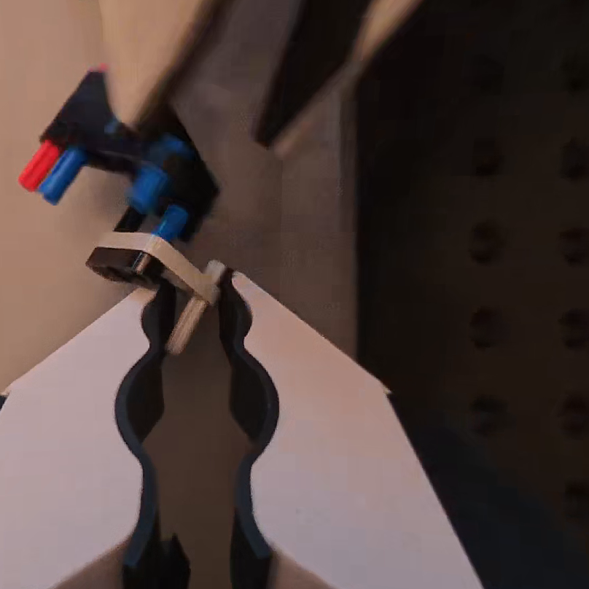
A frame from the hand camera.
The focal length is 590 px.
**Question:** Pixel (47, 506) is how far from the camera?
**Answer:** The camera is 7 centimetres from pixel (47, 506).

**Question:** Determine whether pixel (586, 536) is positioned farther from the camera than pixel (100, 144). Yes or no?
**Answer:** yes

**Question:** What's the distance to pixel (251, 305) from the camera position?
**Answer:** It's roughly 12 centimetres from the lens.

